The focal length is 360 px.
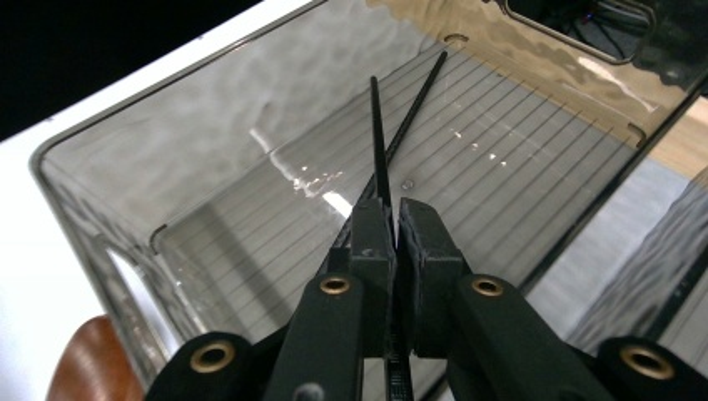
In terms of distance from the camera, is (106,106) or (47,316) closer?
(47,316)

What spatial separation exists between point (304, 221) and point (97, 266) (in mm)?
102

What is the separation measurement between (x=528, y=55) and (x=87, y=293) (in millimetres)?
297

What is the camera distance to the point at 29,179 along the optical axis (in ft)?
0.767

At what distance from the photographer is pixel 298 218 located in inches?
7.91

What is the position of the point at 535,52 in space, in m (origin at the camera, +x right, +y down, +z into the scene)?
(0.118, -0.096, 0.234)

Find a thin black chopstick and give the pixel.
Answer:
[378, 142]

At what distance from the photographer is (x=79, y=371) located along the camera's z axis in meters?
0.151

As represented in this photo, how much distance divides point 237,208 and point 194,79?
0.074 metres

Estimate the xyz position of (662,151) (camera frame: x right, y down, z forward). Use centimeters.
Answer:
(17.1, -2.7, 20.0)

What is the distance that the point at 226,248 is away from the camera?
19.5 cm

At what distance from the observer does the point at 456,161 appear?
0.213 m

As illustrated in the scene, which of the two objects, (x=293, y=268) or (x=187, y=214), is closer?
(x=293, y=268)

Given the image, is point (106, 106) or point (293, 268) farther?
point (106, 106)

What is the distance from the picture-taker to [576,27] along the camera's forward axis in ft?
0.707

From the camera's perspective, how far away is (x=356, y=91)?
241mm

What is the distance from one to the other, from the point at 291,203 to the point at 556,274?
141mm

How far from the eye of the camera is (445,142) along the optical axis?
220 mm
